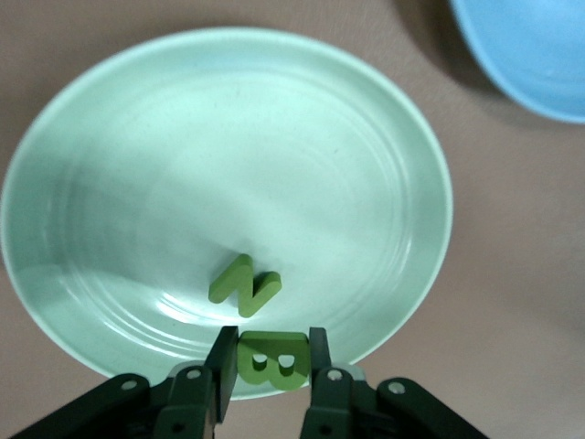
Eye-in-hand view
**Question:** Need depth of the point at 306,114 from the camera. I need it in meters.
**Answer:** 0.155 m

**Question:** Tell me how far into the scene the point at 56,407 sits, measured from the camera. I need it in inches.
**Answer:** 9.0 in

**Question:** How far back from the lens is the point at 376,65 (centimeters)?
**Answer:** 15.5 cm

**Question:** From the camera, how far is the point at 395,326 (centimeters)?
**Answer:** 20.8 cm

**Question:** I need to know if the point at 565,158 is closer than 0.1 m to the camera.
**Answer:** No

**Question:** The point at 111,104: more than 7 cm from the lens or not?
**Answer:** Yes

